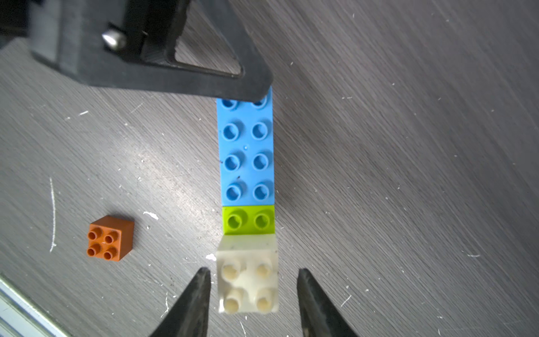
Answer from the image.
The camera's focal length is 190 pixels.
In the gripper's frame, the blue brick near (244, 118) sits relative to its pointing line, up or down, at 7 cm up.
For the jaws to reach the lime green brick near (246, 220), they need to travel 1 cm to the left, 2 cm up and 2 cm forward.
Ignoring sideways offset, the blue brick near (244, 118) is ahead of the fingertips along the gripper's axis by 4 cm.
To grasp the blue brick near (244, 118), the jaws have to slide left.
